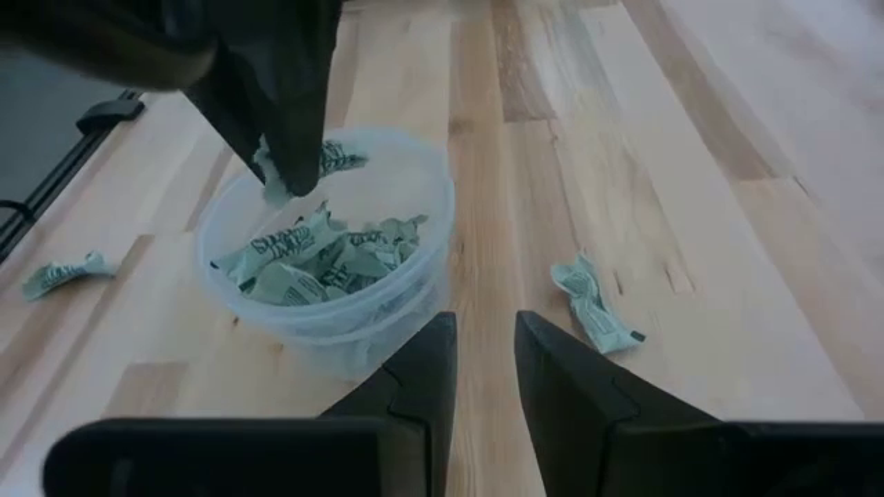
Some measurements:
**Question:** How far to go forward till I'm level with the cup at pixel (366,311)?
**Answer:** 0.040 m.

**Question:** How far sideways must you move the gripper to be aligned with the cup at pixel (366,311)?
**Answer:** 0.037 m to the left.

